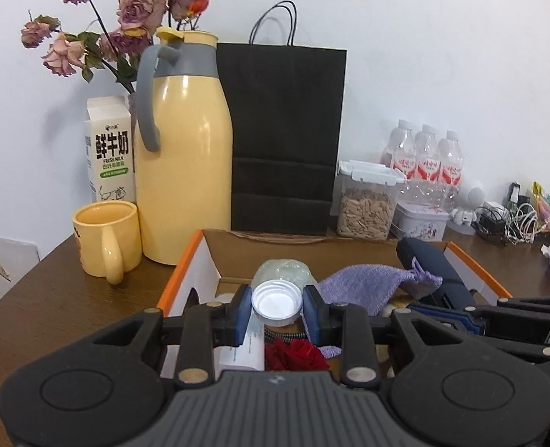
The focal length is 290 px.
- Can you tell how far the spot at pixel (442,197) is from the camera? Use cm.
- It's 56.2 cm away.
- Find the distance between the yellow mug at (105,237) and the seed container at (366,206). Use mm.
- Roughly 407 mm.
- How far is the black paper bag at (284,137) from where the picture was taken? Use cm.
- That's 46.3 cm.
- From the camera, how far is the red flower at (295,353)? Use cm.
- Its depth is about 20.5 cm.
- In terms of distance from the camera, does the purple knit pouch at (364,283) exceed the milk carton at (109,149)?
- No.
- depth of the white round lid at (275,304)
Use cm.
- 14.0 cm, roughly.
